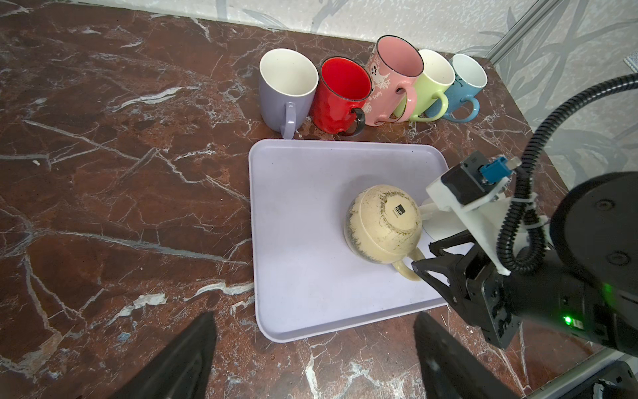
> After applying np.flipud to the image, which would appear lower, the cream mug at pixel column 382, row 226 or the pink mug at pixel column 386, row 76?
The pink mug
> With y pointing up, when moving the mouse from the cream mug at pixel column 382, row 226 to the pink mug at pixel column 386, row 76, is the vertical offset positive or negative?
Positive
